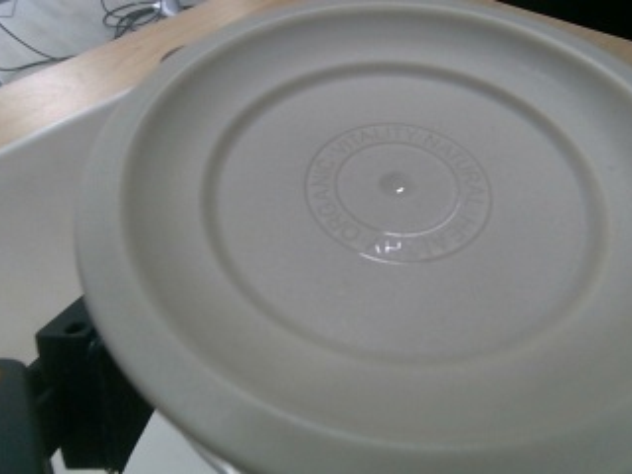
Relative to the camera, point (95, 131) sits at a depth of 15.7 cm.
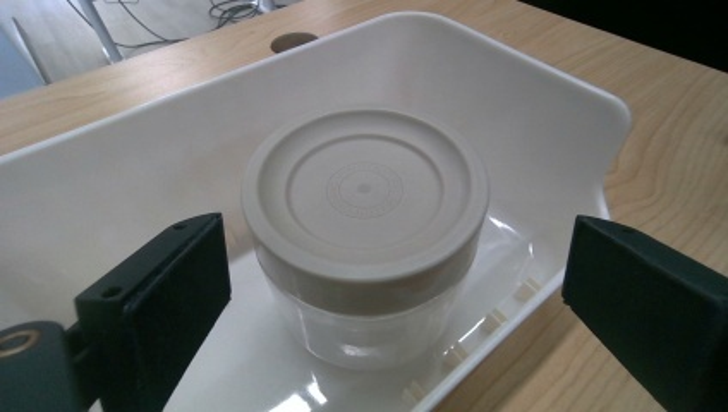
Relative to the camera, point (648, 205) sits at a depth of 22.7 cm.
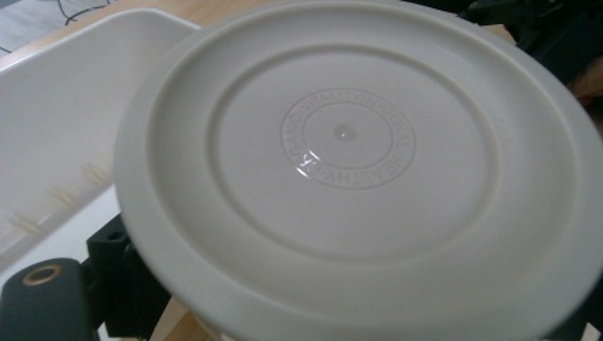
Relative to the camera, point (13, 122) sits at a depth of 17.1 cm.
